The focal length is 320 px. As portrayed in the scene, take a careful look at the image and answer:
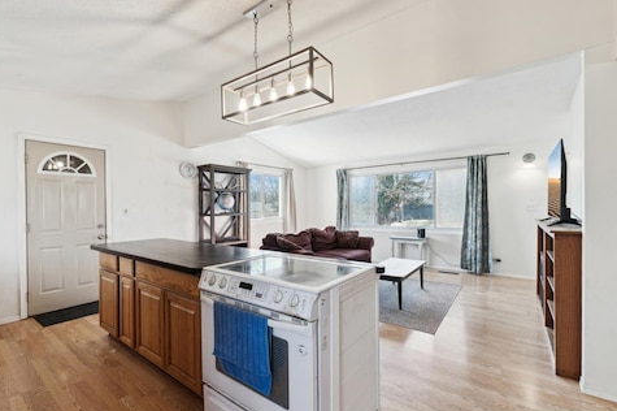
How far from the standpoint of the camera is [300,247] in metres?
4.73

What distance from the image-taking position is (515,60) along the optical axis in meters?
2.23

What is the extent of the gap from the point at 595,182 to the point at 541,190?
3.63 meters

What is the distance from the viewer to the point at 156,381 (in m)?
2.17

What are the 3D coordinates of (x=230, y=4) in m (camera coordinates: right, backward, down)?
(-0.55, -2.25, -1.39)

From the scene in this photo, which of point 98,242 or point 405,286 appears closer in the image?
point 98,242

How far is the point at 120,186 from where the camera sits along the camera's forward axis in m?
4.13

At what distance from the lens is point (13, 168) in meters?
3.26

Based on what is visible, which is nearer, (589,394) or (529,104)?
(589,394)

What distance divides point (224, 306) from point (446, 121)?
428 cm

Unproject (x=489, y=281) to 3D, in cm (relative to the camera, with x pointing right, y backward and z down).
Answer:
(272, -511, 117)

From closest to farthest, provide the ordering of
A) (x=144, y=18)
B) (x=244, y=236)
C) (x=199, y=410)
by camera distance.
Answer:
(x=199, y=410)
(x=144, y=18)
(x=244, y=236)

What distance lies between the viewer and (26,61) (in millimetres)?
2665

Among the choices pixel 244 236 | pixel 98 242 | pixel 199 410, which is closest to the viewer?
pixel 199 410

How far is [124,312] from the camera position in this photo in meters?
2.51

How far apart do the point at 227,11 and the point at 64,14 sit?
1.09 m

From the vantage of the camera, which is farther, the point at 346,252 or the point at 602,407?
the point at 346,252

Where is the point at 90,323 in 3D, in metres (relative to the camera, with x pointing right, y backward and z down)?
(-2.31, -3.19, 1.24)

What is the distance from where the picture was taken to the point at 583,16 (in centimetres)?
208

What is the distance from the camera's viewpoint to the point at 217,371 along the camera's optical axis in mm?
1696

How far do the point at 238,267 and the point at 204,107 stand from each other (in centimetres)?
329

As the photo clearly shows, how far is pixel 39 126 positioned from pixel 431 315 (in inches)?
191

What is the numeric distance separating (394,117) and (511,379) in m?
3.44
